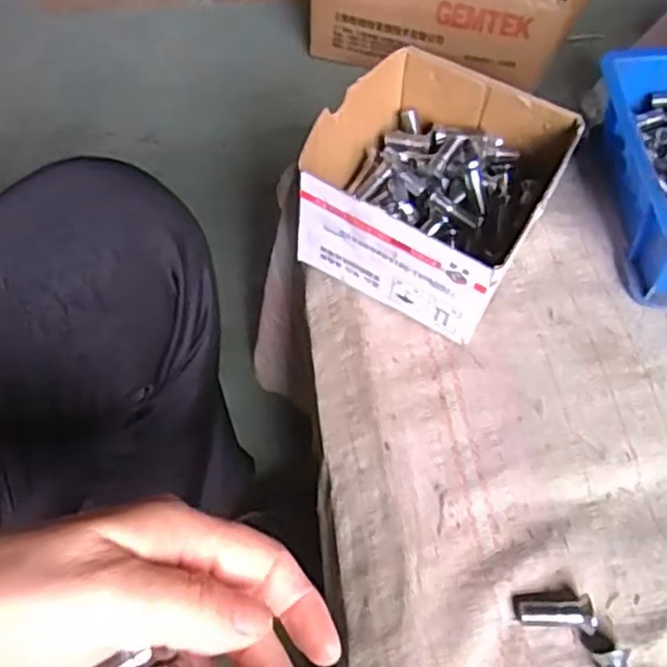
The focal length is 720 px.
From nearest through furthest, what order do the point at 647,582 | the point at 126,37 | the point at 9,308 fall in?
the point at 9,308
the point at 647,582
the point at 126,37

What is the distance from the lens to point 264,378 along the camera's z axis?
0.718 meters

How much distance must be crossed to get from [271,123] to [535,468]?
0.745 m

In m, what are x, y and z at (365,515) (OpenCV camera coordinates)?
(0.018, 0.100, 0.403)

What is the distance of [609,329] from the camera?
1.518 feet

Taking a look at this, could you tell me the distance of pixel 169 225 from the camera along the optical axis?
378 mm

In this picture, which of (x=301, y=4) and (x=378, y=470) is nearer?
(x=378, y=470)

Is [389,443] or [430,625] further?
[389,443]

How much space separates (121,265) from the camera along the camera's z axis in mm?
362

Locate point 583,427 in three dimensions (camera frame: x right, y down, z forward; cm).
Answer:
(14.9, 5.5, 43.0)

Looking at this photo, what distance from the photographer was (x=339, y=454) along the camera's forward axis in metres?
0.424

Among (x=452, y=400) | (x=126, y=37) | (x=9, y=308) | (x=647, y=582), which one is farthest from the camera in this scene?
(x=126, y=37)

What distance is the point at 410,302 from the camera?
0.452 meters

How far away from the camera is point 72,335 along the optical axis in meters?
0.357

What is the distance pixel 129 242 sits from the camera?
0.363 m

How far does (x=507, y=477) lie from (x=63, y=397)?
244 millimetres

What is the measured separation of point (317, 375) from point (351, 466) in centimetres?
6.4

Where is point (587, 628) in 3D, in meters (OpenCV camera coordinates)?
(0.126, 0.145, 0.362)

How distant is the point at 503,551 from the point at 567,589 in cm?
3.7

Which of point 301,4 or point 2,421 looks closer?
point 2,421

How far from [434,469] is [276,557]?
173mm

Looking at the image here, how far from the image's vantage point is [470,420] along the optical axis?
1.403 feet

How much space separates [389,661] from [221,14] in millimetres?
1107
